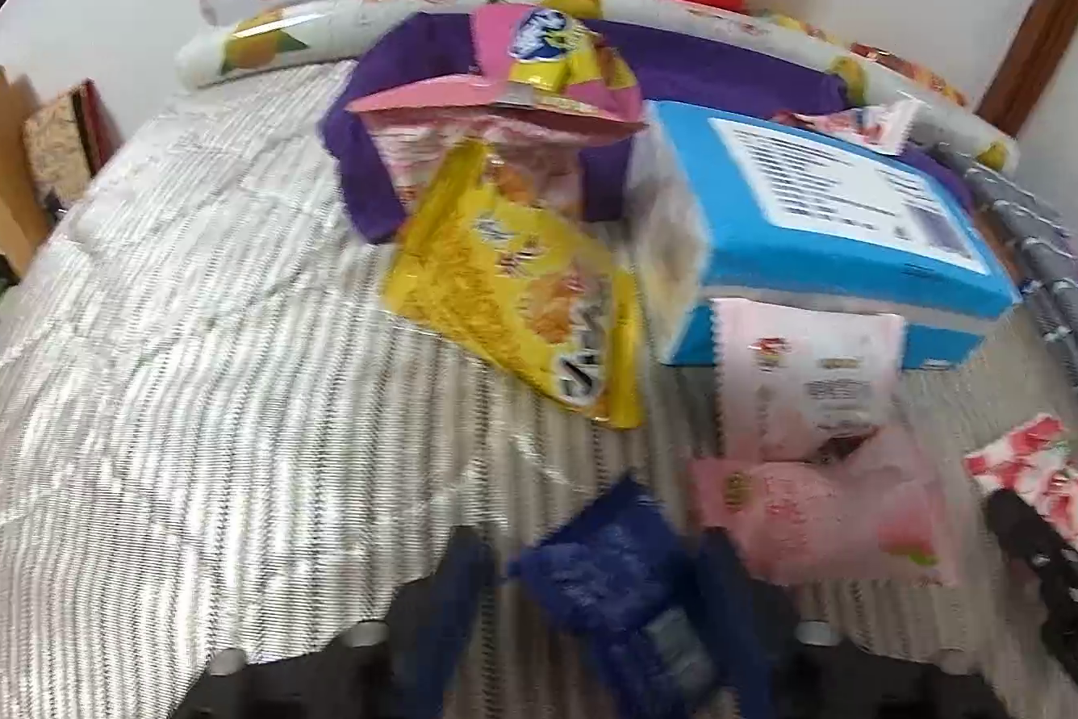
[request] would the yellow packet at (501, 275) be more than 29 millimeters across
[reply] Yes.
[request] How far away does the blue box sit from the point where this was shot (mm)? Number only.
[reply] 126
[request] how far away is the purple towel from the camera in this shot
[mm] Number only.
[reply] 305
[request] Work out how far the yellow packet at (501, 275) is from the camera's viewpoint. [mm] Number only.
[reply] 123
[request] I want to know how far the yellow packet at (501, 275) is from the dark blue snack packet at (613, 578). [mm] Number only.
[reply] 79
